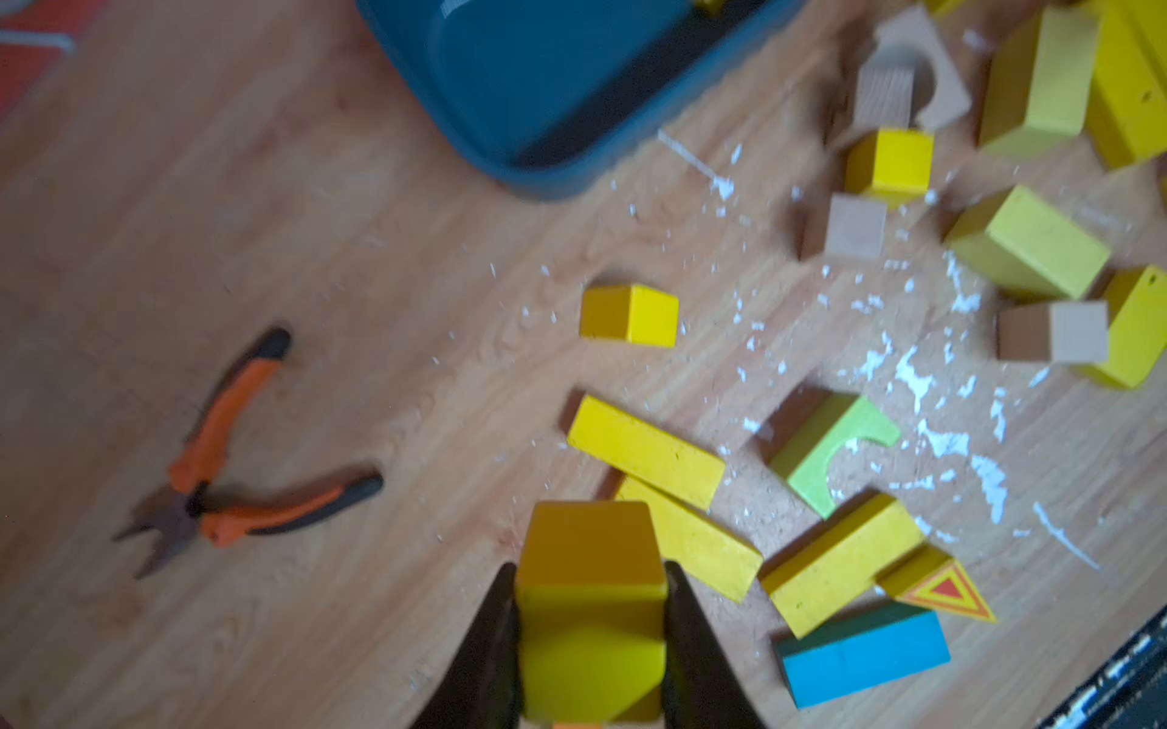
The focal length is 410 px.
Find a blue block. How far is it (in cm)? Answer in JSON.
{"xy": [869, 649], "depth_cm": 23.1}
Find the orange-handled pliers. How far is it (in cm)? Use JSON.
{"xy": [184, 517], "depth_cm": 24.5}
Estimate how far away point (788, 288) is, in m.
0.248
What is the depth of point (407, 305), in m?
0.258
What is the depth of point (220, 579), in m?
0.261
